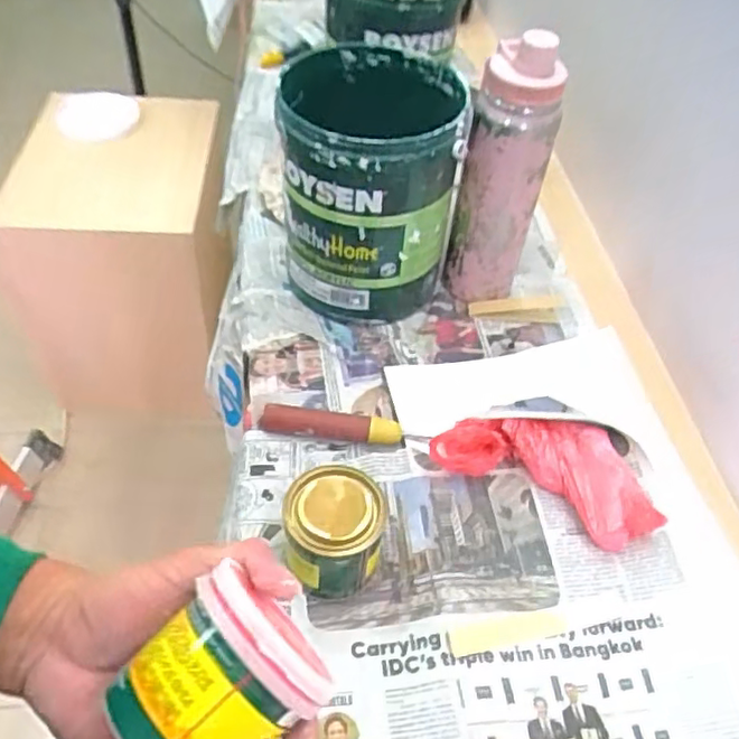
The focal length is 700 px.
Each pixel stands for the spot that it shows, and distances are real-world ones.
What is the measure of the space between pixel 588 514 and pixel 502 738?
18.8 centimetres

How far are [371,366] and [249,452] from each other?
0.493ft

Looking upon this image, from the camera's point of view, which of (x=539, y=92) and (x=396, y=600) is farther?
(x=539, y=92)

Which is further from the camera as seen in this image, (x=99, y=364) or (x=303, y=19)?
(x=99, y=364)

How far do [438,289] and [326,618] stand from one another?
1.261 ft

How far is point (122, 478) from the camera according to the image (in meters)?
1.660

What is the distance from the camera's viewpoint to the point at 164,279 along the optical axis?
1617mm

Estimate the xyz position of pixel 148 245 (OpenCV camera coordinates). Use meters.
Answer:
(-0.500, -0.280, 1.580)

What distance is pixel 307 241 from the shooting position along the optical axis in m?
0.668

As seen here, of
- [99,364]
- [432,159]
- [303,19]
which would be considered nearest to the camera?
[432,159]

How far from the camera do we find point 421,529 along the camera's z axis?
55.9cm

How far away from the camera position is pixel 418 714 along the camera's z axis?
0.470m

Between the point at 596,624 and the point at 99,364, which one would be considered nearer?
the point at 596,624

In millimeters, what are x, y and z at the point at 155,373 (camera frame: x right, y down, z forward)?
(-529, 10, 1726)

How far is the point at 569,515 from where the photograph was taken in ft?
1.902

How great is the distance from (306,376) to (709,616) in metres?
0.393

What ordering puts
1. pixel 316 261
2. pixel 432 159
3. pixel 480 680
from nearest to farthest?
pixel 480 680, pixel 432 159, pixel 316 261

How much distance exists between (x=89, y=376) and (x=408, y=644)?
5.055ft

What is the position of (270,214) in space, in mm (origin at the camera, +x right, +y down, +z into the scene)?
(-119, -186, 837)

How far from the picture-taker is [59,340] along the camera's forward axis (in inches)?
72.27

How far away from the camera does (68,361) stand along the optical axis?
1.841 m

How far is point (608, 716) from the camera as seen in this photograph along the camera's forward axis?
0.482 metres

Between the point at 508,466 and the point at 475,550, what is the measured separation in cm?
9.1
